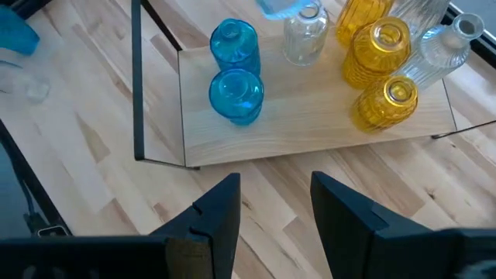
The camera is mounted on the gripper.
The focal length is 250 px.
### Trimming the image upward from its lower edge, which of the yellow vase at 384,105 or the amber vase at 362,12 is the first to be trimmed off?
The yellow vase.

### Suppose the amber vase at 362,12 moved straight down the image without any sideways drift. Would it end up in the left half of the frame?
No.

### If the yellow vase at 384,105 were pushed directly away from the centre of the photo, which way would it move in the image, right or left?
Right.

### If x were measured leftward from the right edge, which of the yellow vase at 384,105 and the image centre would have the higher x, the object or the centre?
The centre.

